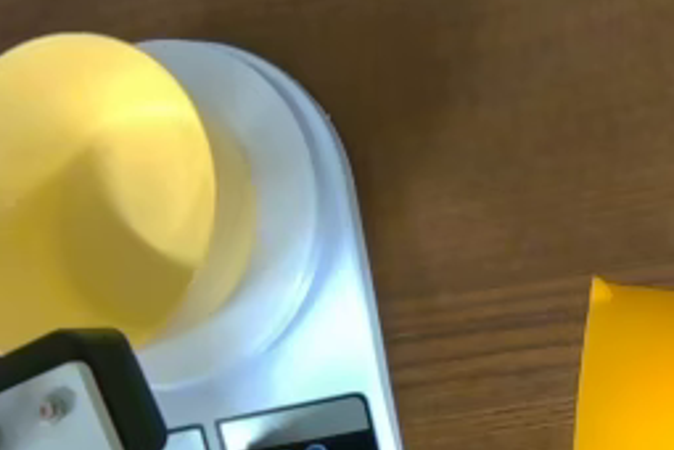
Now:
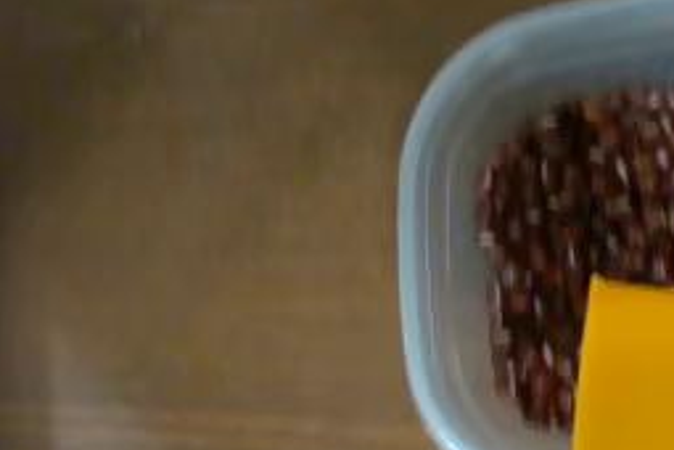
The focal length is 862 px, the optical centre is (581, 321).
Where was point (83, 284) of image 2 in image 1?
[451, 189]
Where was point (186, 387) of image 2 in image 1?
[560, 258]
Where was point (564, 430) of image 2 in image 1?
out of view
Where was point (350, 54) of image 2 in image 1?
out of view
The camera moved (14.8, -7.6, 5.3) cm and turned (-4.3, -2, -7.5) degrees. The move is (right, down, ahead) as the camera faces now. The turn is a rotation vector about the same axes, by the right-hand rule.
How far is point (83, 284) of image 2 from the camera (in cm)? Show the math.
In image 1: (451, 189)
Lens distortion: small
Corrected for the turn = (451, 189) rotated by (4.3, 2, 7.5) degrees = (503, 109)
Disparity in x = 503 - 83 = 420 px
Pixels from centre = 503 - 581 = -78 px
Depth = (focal length * move right - pixels from centre * move ahead) / disparity = (862 * 14.8 - (-78) * 5.3) / 420 = (12757.6 - (-413.4)) / 420 = 13171 / 420 = 31.4 cm
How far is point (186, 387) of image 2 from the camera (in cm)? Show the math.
In image 1: (560, 258)
Lens distortion: small
Corrected for the turn = (560, 258) rotated by (4.3, 2, 7.5) degrees = (603, 192)
Disparity in x = 603 - 186 = 417 px
Pixels from centre = 603 - 581 = 22 px
Depth = (focal length * move right - pixels from centre * move ahead) / disparity = (862 * 14.8 - 22 * 5.3) / 417 = (12757.6 - 116.6) / 417 = 12641 / 417 = 30.3 cm
